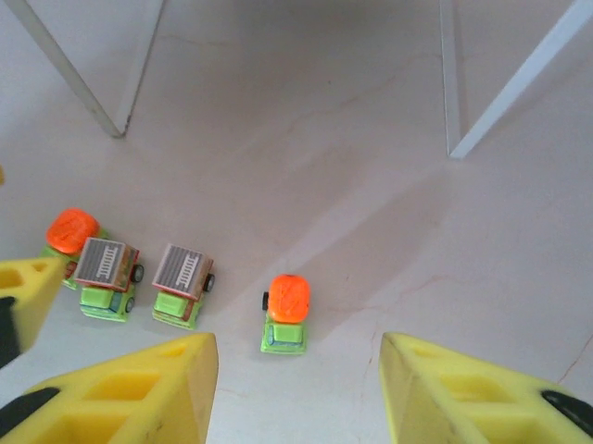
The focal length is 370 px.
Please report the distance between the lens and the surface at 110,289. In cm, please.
23.1 cm
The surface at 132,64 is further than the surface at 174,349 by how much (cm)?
24.6 cm
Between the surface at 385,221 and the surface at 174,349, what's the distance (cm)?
22.4 cm
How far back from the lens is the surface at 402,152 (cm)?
30.2 cm
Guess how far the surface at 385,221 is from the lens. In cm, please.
28.0 cm
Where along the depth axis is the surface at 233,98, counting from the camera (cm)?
31.7 cm
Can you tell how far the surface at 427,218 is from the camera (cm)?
28.1 cm
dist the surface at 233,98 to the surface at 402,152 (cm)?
15.2 cm
